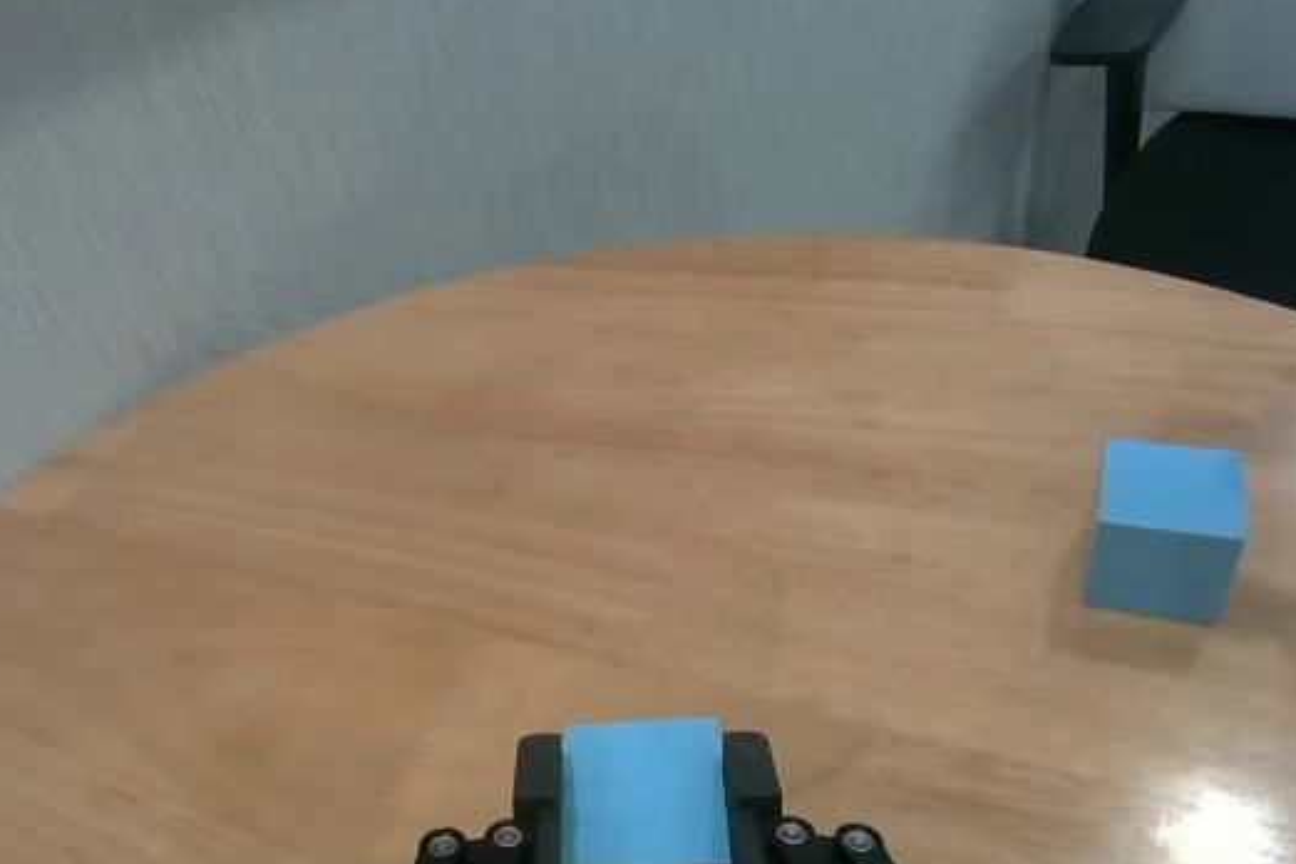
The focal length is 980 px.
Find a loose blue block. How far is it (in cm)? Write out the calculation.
Location: (1168, 527)
Edges: (1157, 617), (1182, 445)
Span in pixels = sqrt((1182 - 1157)^2 + (617 - 445)^2) = 174 px
Real span ≈ 4.2 cm
Distance = focal length * real span / span in pixels = 980 * 4.2 / 174 = 23.7 cm
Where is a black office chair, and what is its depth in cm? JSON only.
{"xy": [1188, 120], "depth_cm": 107.9}
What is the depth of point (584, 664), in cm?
26.0
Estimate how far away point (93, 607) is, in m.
0.318
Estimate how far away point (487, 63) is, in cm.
50.7
